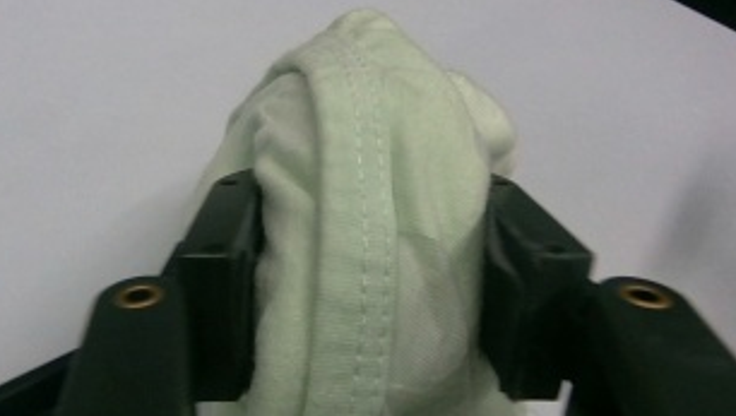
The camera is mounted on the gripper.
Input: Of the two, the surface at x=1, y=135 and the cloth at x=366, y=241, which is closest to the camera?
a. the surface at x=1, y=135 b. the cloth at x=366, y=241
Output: b
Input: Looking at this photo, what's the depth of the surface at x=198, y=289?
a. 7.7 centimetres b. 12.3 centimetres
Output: a
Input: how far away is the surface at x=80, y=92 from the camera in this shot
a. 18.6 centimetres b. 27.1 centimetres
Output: a
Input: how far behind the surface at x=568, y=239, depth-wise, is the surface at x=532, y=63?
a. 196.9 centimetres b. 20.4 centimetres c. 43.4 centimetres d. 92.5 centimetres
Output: b
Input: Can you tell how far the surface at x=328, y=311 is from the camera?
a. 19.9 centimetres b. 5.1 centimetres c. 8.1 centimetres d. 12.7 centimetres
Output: c
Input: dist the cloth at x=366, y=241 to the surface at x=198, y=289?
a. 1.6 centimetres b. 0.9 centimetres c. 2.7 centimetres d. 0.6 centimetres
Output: c
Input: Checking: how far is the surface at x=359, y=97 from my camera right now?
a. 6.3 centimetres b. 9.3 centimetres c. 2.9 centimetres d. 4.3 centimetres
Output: b
